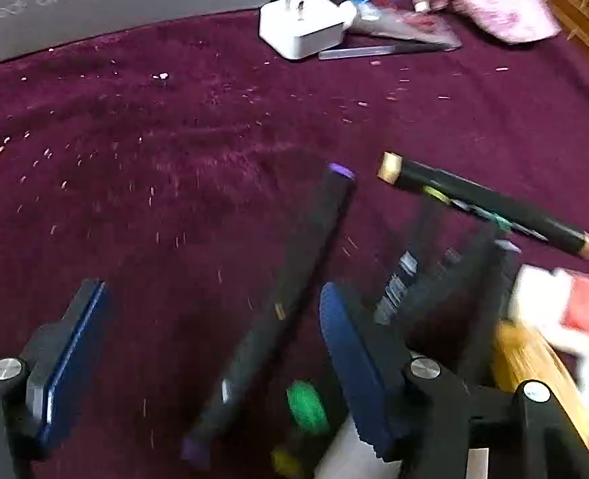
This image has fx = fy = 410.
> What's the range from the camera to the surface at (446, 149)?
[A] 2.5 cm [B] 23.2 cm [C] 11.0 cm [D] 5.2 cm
B
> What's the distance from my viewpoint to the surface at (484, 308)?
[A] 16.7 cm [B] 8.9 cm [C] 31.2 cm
A
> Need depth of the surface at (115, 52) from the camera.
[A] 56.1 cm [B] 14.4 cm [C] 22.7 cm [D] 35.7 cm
C
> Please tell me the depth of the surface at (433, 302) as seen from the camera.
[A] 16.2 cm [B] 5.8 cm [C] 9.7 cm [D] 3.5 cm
A
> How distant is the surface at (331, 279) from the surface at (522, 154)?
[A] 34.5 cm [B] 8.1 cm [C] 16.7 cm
C
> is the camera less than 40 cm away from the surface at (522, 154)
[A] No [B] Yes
B
